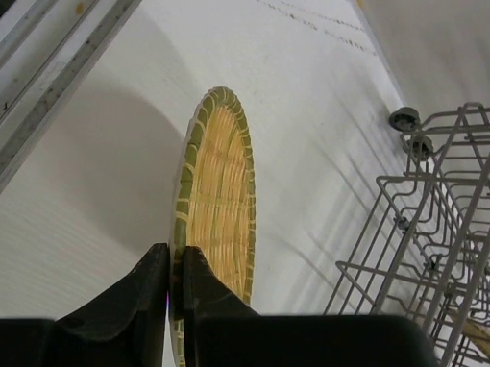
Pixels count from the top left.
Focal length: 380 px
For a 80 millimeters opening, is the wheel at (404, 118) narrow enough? yes
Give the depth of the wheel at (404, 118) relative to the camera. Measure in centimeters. 45.9 centimeters
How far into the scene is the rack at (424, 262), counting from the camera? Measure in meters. 0.524 meters
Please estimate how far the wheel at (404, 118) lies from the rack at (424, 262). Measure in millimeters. 207 millimeters
